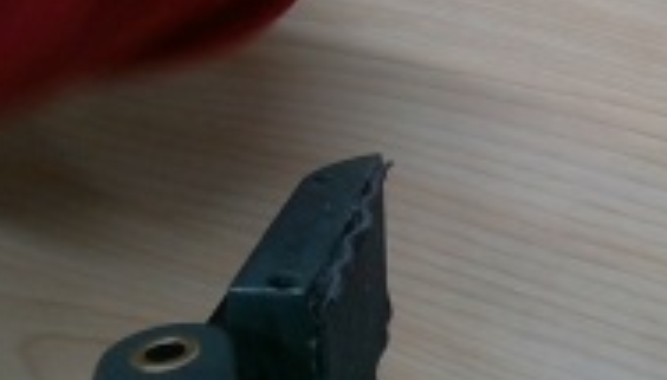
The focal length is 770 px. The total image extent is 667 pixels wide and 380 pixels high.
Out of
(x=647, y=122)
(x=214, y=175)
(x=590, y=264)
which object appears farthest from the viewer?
(x=214, y=175)

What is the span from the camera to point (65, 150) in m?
0.25

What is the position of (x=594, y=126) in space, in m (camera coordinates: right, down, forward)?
(0.073, -0.018, 0.208)

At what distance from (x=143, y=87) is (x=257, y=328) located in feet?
0.65

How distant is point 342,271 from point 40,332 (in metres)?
0.14

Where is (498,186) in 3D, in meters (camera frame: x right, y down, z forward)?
(0.044, -0.001, 0.203)

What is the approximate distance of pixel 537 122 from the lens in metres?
0.21

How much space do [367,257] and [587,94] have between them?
150 mm

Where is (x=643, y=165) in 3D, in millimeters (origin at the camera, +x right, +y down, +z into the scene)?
(83, -6, 196)

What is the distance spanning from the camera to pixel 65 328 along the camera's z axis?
0.20m

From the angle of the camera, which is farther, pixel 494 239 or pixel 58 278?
pixel 58 278

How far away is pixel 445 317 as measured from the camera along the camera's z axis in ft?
0.59

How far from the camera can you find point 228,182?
22.4 centimetres

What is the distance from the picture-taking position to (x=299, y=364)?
0.07 metres

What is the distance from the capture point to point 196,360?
0.07 m

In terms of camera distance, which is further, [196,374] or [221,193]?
[221,193]

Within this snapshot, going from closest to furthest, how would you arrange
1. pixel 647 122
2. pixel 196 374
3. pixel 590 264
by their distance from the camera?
pixel 196 374 < pixel 590 264 < pixel 647 122

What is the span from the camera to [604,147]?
0.20 metres

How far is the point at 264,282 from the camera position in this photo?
7.5 cm

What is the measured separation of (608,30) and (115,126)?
15.4 cm

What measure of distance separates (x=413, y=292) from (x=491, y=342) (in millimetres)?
23

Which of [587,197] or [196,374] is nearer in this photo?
[196,374]

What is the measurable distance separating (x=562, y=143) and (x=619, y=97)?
0.03 metres
